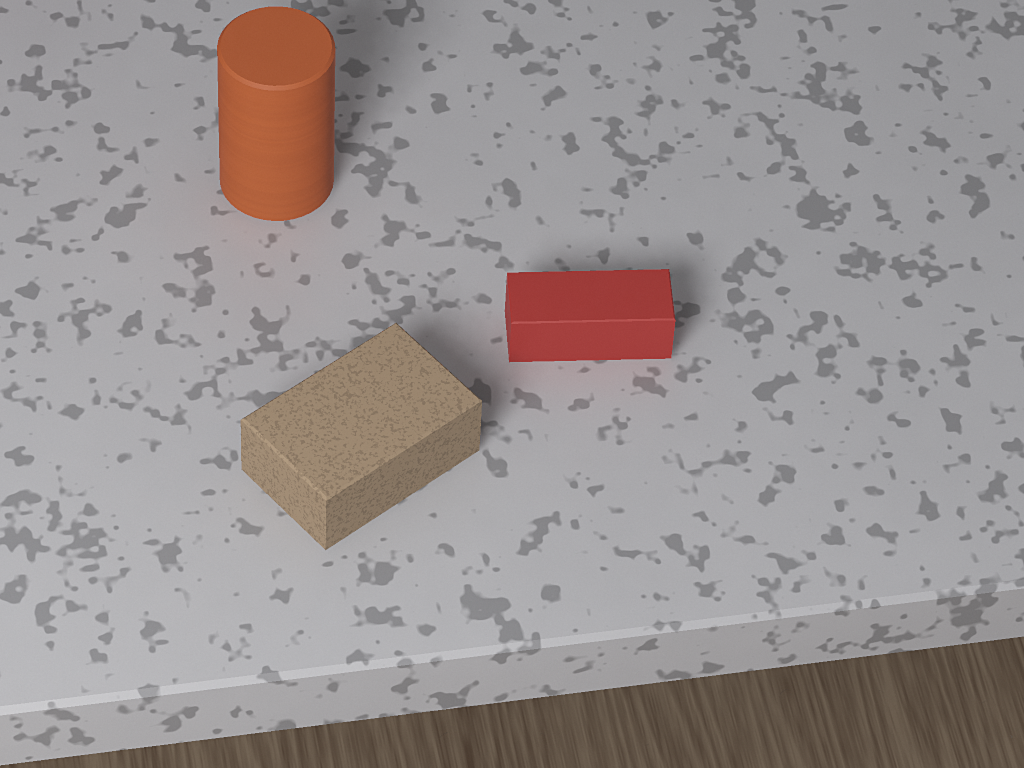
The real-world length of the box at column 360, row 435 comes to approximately 0.07 metres.
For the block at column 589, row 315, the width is 0.03 metres.
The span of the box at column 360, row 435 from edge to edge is 0.05 metres.
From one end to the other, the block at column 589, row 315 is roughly 0.05 metres.
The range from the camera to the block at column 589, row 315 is 1.35 metres.
